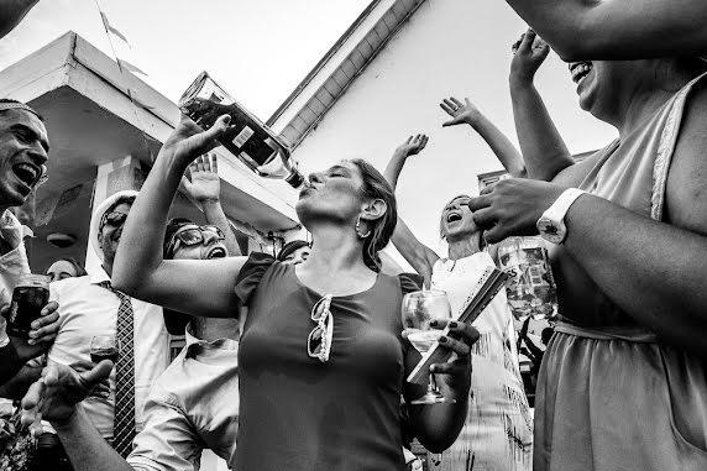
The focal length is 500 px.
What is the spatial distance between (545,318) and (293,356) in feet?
2.15

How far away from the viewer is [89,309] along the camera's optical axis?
100 inches

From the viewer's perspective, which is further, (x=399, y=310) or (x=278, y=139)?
(x=278, y=139)

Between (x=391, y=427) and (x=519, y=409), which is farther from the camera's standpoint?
(x=519, y=409)

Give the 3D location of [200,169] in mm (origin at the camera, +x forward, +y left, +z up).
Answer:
(2709, 844, 355)

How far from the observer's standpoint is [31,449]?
7.00 ft

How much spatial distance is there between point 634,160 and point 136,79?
14.8ft

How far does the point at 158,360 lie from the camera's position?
8.02 feet

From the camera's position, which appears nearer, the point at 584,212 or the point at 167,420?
the point at 584,212

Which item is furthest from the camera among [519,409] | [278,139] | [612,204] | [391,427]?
[519,409]

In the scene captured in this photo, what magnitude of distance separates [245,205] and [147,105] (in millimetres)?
1845

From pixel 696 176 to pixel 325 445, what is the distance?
0.98m

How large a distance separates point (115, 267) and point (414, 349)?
1.00 m

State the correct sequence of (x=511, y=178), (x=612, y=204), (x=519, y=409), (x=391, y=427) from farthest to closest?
(x=519, y=409)
(x=391, y=427)
(x=511, y=178)
(x=612, y=204)

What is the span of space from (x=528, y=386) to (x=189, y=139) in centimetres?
364

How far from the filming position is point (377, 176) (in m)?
2.10

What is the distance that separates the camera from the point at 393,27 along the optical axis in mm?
8027

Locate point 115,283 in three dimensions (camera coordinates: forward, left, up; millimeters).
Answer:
(1519, 754, -154)

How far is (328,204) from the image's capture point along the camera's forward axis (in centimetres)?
188

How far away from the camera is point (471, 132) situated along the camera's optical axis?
7.09 m

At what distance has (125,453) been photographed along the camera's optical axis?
214cm

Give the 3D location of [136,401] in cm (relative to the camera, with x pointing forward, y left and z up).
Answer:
(230, 105, -80)

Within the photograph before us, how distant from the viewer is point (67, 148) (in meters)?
4.53
